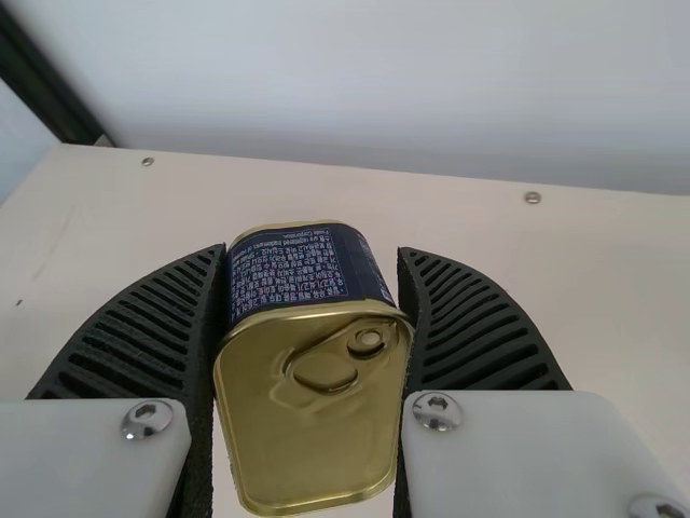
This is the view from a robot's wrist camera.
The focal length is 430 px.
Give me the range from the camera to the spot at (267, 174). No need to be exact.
Estimated at 0.47 m.
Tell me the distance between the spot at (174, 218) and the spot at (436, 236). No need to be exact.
approx 0.28 m
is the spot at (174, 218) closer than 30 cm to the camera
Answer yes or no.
no
